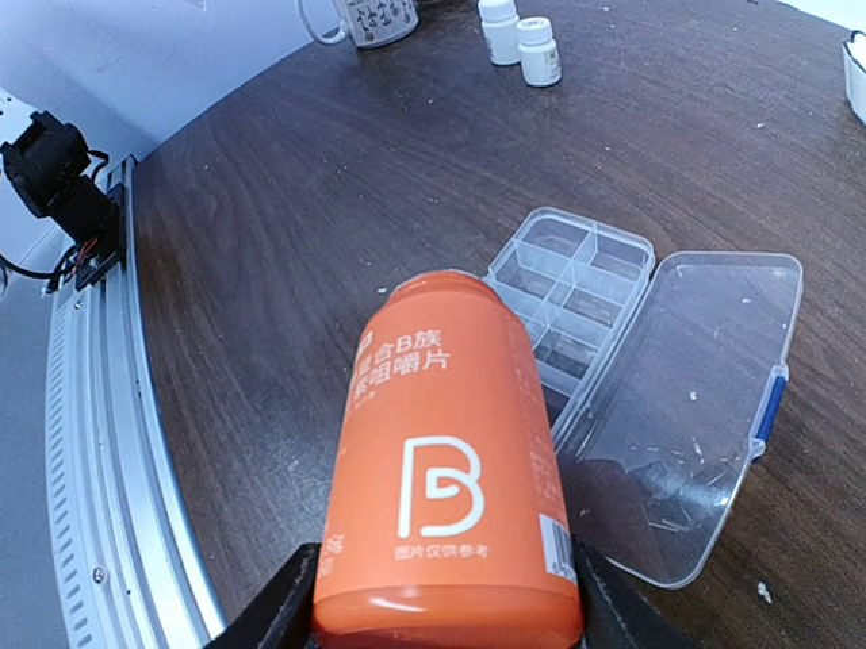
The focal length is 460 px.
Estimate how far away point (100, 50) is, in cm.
44.4
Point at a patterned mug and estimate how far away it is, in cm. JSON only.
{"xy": [374, 23], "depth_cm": 43.4}
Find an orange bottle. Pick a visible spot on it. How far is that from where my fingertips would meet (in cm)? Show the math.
Where the fingertips would meet: pixel (446, 566), depth ≈ 9.2 cm
Orange bottle: pixel (447, 546), depth ≈ 6.5 cm
Forward = object depth − fingertip depth = 6.5 − 9.2 = -2.7 cm
Right of the fingertips ≈ 0.0 cm
Down from the fingertips ≈ -2.0 cm
Straight-line distance = √(forward² + right² + down²) = √((-2.7)² + 0.0² + (-2.0)²) = 3.4 cm
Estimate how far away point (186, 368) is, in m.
0.256
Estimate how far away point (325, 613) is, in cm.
6.3
